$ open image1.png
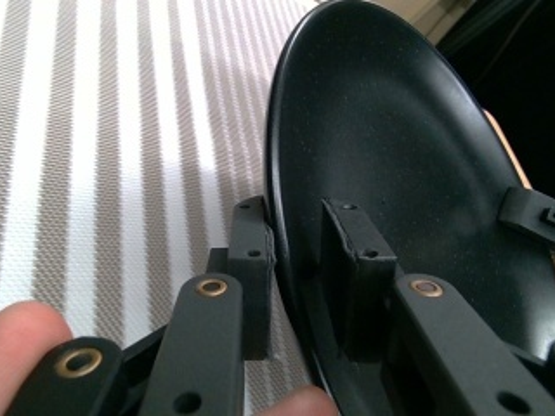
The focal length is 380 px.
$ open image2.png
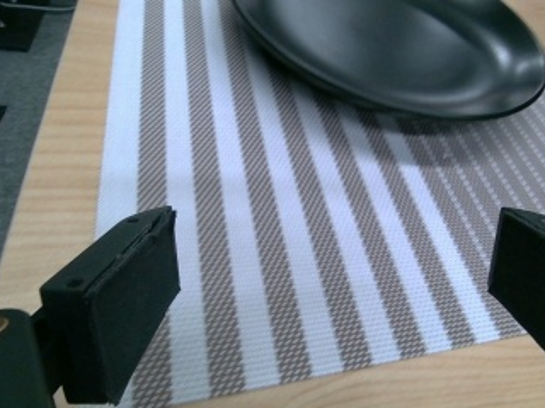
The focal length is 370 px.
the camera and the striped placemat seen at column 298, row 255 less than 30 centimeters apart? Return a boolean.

true

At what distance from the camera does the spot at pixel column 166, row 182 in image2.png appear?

16.2 centimeters

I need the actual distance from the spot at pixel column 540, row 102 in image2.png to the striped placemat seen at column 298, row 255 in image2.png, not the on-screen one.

22.1 centimeters

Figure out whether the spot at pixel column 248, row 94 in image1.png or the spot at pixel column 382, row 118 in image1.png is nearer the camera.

the spot at pixel column 382, row 118 in image1.png

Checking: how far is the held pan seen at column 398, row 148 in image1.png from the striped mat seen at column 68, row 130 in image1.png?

16.7 centimeters

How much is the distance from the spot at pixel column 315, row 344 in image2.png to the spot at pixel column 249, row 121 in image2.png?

11.3 centimeters

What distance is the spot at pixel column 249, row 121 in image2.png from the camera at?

19.0 centimeters

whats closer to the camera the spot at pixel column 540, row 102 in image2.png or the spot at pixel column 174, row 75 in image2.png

the spot at pixel column 174, row 75 in image2.png

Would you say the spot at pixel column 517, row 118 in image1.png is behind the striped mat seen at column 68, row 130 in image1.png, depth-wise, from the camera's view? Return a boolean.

true

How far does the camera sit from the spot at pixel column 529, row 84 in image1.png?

141.4 centimeters

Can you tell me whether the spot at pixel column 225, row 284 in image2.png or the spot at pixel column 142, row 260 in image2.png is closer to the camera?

the spot at pixel column 142, row 260 in image2.png

